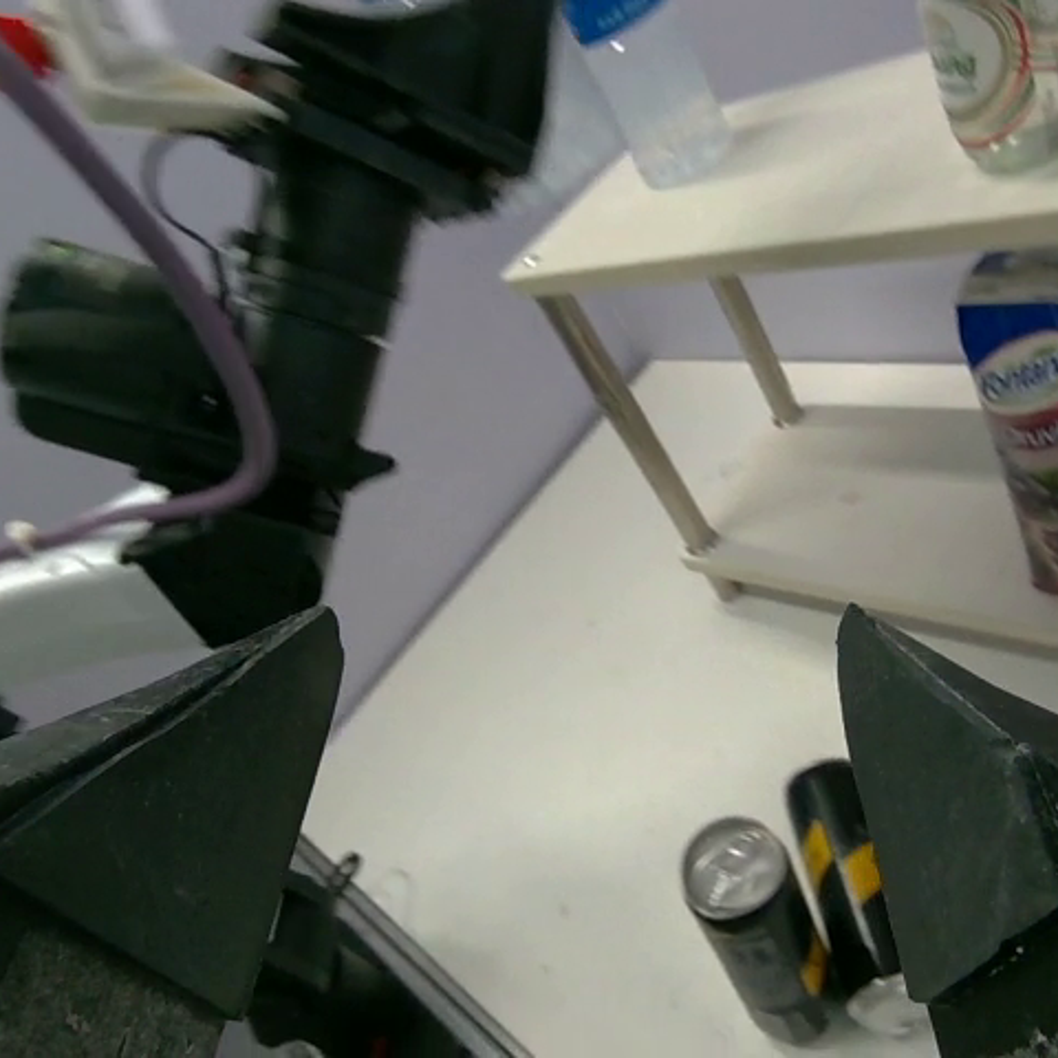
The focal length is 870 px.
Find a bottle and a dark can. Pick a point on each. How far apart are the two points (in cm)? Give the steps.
Bottle: at (644, 65), depth: about 50.3 cm
Dark can: at (746, 902), depth: about 41.4 cm
Offset across the image: about 45.2 cm
Depth offset = 50.3 - 41.4 = 8.9 cm
Total distance = sqrt(offset across the image^2 + depth offset^2) = sqrt(45.2^2 + 8.9^2) = 46.1 cm
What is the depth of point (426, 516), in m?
0.965
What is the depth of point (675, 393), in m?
1.062
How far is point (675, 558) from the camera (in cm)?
84.4
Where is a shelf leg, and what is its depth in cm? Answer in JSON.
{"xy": [732, 296], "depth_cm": 72.1}
